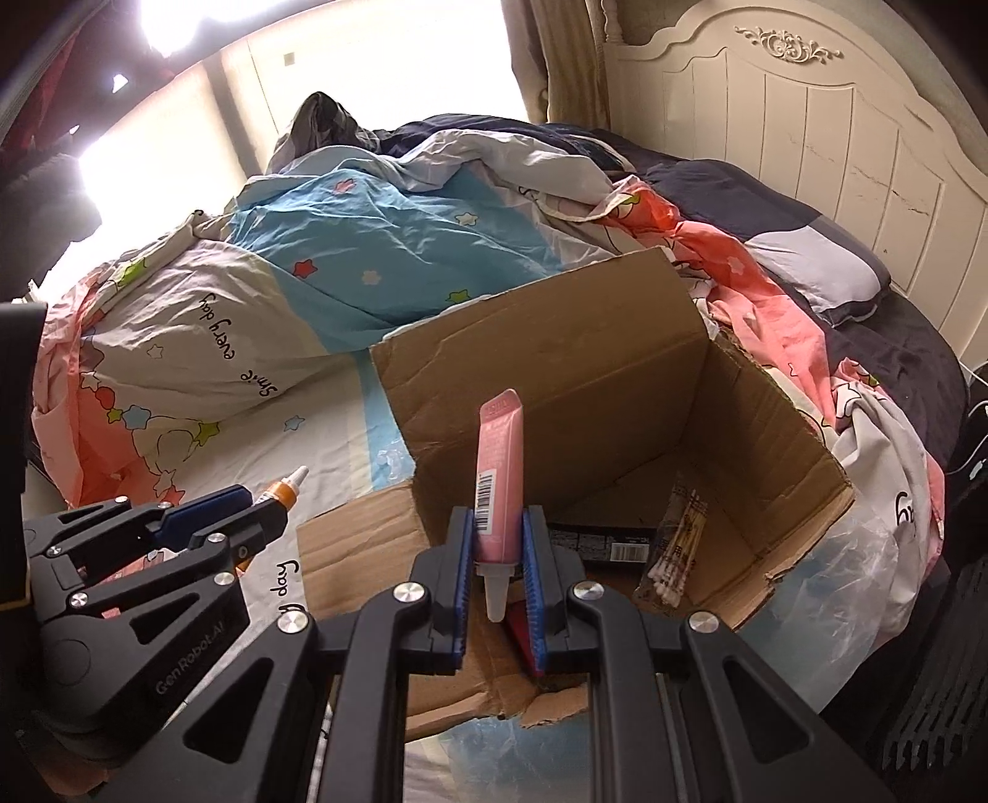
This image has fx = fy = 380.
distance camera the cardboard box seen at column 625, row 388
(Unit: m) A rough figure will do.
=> ~0.26 meters
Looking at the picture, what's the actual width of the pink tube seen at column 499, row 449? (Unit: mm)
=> ~15 millimeters
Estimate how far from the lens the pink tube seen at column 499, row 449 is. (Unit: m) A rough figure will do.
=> ~0.12 meters
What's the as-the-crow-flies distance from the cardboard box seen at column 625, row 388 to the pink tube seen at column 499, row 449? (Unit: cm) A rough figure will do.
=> ~16 centimeters
